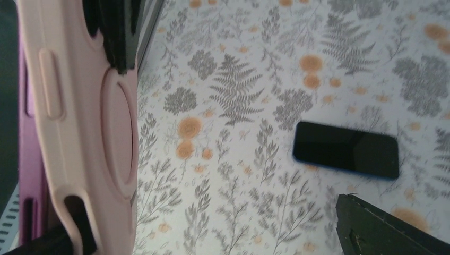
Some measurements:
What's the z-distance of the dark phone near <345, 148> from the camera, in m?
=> roughly 0.341 meters
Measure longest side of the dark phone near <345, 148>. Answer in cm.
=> roughly 14.7 centimeters
